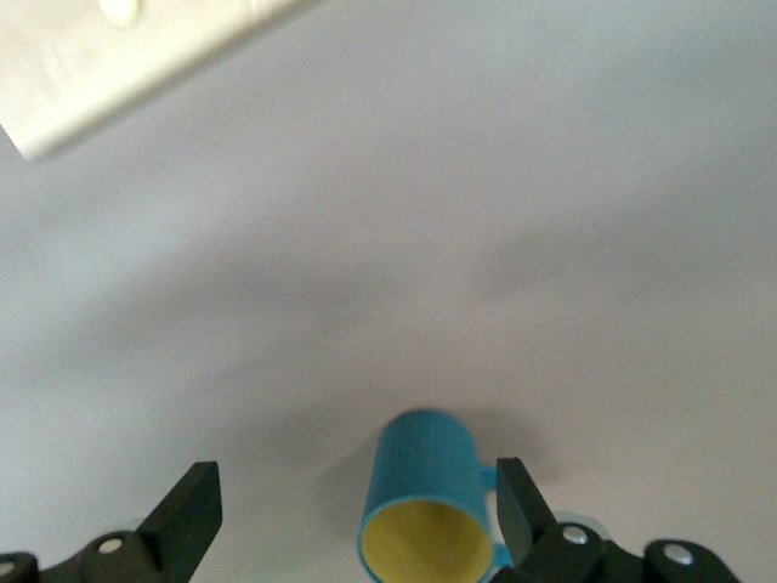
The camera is 30.8 centimetres above the tabletop.
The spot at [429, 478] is 8.0 centimetres above the tabletop.
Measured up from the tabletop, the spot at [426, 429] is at 2.6 centimetres.
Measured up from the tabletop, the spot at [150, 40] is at 1.6 centimetres.
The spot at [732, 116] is 0.0 centimetres above the tabletop.
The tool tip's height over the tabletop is 17.0 centimetres.
